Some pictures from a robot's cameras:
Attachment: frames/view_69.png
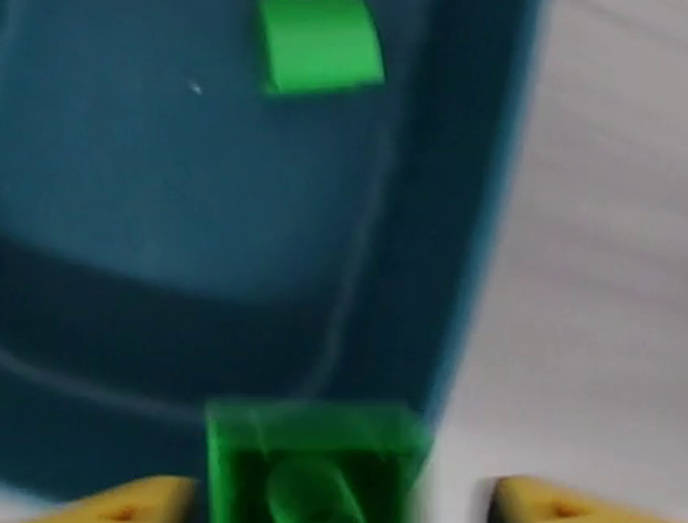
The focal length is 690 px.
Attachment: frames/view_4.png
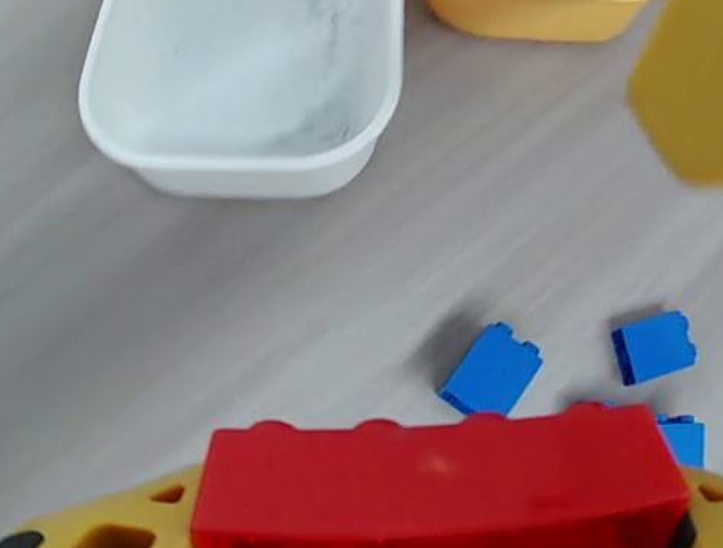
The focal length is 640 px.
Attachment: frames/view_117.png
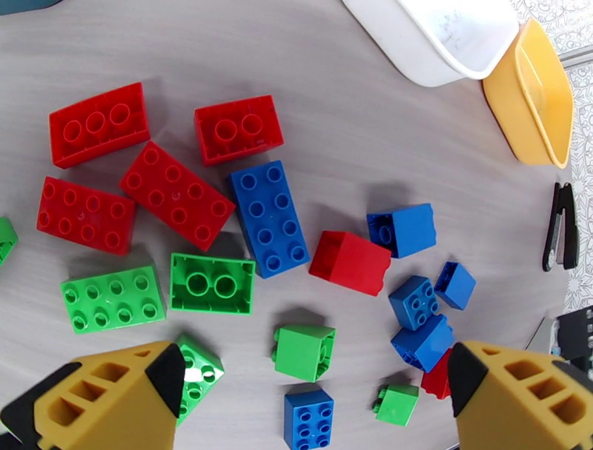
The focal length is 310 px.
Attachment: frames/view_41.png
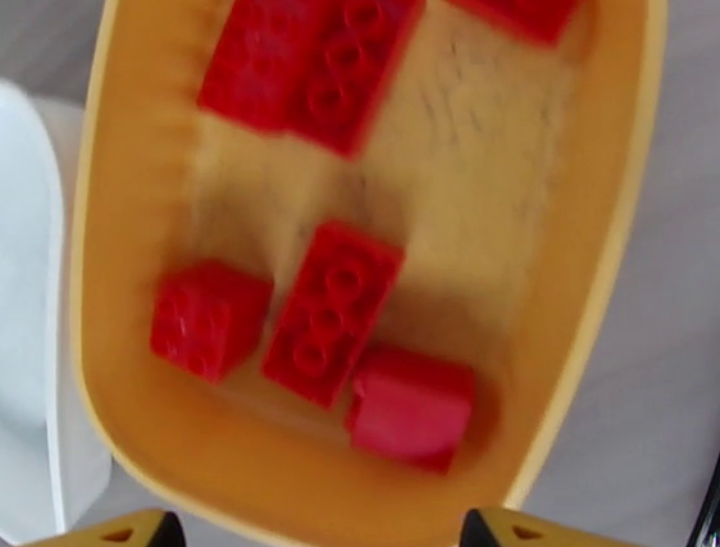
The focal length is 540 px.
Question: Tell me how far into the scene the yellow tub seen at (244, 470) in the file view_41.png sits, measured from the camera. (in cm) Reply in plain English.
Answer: About 19.9 cm.

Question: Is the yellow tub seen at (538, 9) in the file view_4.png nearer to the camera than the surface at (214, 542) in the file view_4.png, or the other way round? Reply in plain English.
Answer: The surface at (214, 542) in the file view_4.png.

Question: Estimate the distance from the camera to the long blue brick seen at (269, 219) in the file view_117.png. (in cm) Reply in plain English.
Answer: 18.0 cm or so.

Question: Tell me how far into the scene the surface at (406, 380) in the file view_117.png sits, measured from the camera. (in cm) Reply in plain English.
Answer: About 24.8 cm.

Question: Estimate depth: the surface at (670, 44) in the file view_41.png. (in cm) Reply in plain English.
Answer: 16.7 cm, roughly.

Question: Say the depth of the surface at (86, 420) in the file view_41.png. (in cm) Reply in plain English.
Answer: Close to 21.7 cm.

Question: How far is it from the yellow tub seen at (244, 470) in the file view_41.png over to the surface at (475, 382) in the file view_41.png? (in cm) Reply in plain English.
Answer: Around 9.7 cm.

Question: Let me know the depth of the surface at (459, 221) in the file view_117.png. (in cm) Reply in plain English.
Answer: Around 27.6 cm.

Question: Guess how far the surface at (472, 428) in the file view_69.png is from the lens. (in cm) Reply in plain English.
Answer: Around 25.5 cm.

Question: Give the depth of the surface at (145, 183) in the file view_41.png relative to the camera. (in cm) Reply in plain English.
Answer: The surface at (145, 183) in the file view_41.png sits about 18.6 cm away.

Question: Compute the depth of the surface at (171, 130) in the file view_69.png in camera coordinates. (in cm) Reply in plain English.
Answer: Its depth is about 21.0 cm.

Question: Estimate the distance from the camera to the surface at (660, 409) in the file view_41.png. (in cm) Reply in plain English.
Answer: The camera is 19.7 cm from the surface at (660, 409) in the file view_41.png.

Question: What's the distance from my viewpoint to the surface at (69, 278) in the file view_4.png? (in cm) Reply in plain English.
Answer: The surface at (69, 278) in the file view_4.png sits about 32.2 cm away.

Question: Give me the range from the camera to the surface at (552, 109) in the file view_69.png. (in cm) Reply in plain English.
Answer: It's roughly 24.3 cm from the lens.

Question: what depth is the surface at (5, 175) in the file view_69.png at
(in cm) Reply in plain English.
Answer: Around 19.8 cm.

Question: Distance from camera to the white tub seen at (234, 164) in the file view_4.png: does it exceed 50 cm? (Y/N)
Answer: N

